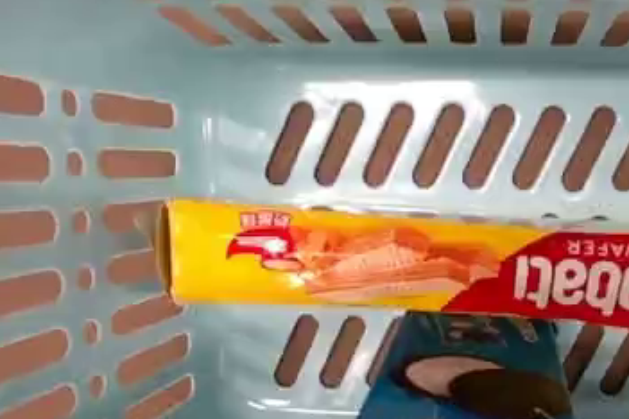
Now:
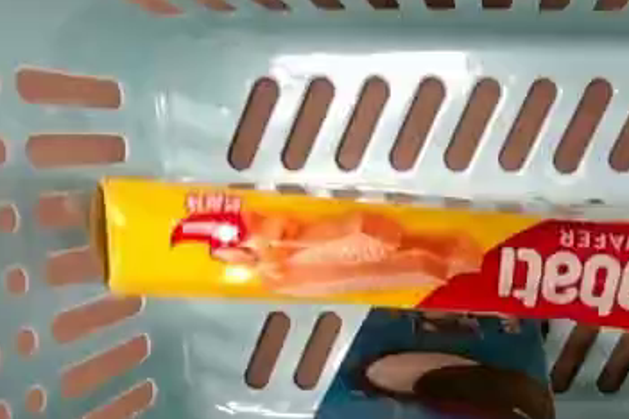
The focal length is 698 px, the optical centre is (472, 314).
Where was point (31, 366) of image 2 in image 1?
[93, 355]
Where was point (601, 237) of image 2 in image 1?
[603, 246]
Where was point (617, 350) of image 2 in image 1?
[619, 354]
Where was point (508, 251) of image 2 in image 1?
[522, 259]
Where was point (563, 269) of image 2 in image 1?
[571, 274]
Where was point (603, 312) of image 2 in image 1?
[606, 312]
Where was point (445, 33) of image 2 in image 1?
[465, 64]
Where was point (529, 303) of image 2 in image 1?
[541, 305]
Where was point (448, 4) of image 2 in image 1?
[471, 40]
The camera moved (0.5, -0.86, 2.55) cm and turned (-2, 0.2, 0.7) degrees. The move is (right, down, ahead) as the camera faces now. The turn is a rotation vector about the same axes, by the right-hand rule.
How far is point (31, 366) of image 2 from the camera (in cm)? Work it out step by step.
Match in image 1: (93, 355)
Lens distortion: small
With the camera's turn undone = (93, 355) rotated by (2, -0.2, -0.7) degrees = (91, 335)
Shift in x = 91 - 31 = 60 px
Pixels from centre = 91 - 472 = -381 px
Depth = (focal length · move right - pixels from centre · move ahead) / shift = (698 · 0.5 - (-381) · 2.55) / 60 = (349 - (-971.55)) / 60 = 1320.55 / 60 = 22.0 cm
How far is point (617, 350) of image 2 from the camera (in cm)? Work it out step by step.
Match in image 1: (619, 354)
Lens distortion: small
With the camera's turn undone = (619, 354) rotated by (2, -0.2, -0.7) degrees = (617, 328)
Shift in y = 328 - 350 = -22 px
Pixels from centre = 328 - 314 = 14 px
Depth = (focal length · move down - pixels from centre · move ahead) / shift = (698 · (-0.86) - 14 · 2.55) / (-22) = (-600.28 - 35.7) / (-22) = -635.98 / (-22) = 28.9 cm
